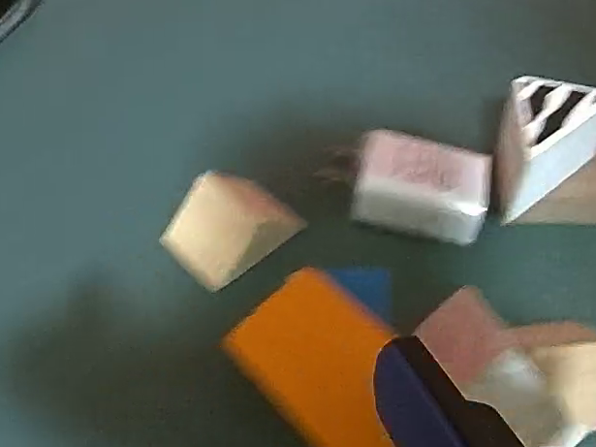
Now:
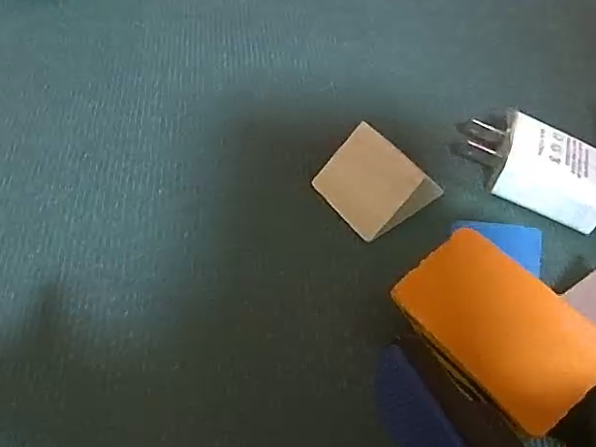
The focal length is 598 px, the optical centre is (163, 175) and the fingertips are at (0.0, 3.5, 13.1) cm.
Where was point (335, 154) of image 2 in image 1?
[182, 210]
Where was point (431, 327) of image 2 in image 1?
[265, 374]
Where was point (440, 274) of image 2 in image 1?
[260, 325]
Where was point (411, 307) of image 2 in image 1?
[245, 357]
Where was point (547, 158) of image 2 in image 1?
[403, 177]
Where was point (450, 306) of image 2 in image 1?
[269, 358]
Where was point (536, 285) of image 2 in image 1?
[356, 328]
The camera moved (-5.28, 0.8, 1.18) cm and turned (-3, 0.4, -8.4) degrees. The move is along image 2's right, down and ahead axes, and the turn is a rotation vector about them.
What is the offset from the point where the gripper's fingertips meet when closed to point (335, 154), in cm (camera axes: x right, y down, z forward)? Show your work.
Same point in image 1: (182, 210)
Lens distortion: small
With the camera's turn undone = (182, 210) rotated by (3, -0.4, 8.4) degrees = (175, 181)
Shift in x = 175 - 335 = -160 px
Pixels from centre = 175 - 163 = 12 px
Depth = (focal length * move right - pixels from centre * move ahead) / shift = (598 * (-5.28) - 12 * 1.18) / (-160) = (-3157.44 - 14.16) / (-160) = -3171.6 / (-160) = 19.8 cm
Right of the camera: about 5.9 cm
Down from the camera: about -0.7 cm
From the fingertips = (right, down, depth) - fingertips = (5.9, -0.7, 19.8) - (0.0, 3.5, 13.1) = (5.9, -4.2, 6.7) cm
If I closed now, would that point be between the fingertips? no
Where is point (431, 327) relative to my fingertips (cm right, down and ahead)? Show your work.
Same point in image 1: (265, 374)
Lens distortion: too large to triangulate
Depth by eye: about 13.7 cm
Right of the camera: about 6.8 cm
Down from the camera: about 3.8 cm
From the fingertips = (right, down, depth) - fingertips = (6.8, 3.8, 13.7) - (0.0, 3.5, 13.1) = (6.8, 0.3, 0.6) cm
If I closed now, would that point be between the fingertips? no
